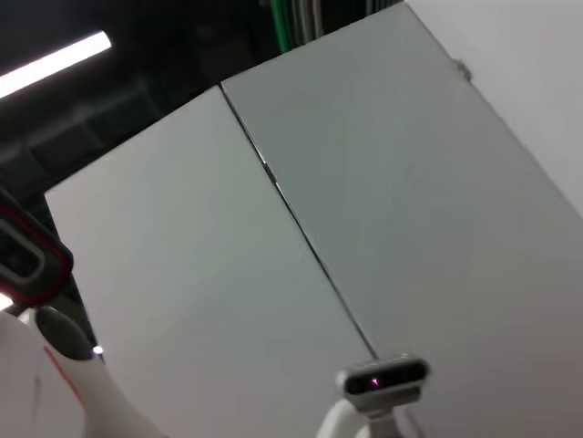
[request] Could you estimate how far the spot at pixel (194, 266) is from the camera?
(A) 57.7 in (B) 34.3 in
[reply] B
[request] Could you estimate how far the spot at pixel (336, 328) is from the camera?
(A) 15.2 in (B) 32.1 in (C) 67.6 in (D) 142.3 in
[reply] B
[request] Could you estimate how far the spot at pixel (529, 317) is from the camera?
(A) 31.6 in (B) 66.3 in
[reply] A
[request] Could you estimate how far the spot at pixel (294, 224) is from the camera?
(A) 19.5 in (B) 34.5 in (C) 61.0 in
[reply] B
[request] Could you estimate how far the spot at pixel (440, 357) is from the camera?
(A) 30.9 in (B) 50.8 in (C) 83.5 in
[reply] A
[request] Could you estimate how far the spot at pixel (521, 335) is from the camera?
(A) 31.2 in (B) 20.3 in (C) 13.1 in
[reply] A
